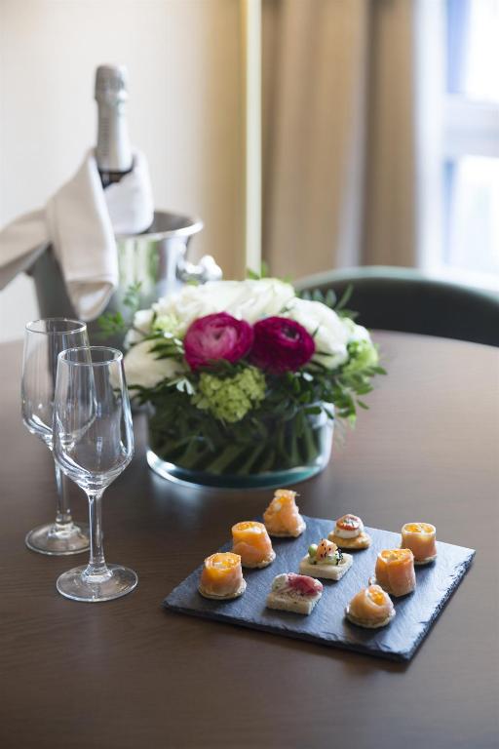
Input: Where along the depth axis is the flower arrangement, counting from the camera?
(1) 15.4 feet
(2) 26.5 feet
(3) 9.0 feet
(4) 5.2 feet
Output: (4)
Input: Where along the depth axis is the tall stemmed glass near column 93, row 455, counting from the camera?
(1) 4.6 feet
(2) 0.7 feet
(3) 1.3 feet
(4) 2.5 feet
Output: (1)
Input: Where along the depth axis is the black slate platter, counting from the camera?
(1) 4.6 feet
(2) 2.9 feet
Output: (1)
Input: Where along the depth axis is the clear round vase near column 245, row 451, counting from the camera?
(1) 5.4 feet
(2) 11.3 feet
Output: (1)
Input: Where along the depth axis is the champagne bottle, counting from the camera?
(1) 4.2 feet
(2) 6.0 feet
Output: (2)
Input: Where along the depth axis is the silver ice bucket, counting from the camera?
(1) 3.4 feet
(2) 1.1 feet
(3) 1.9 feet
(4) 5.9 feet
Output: (4)
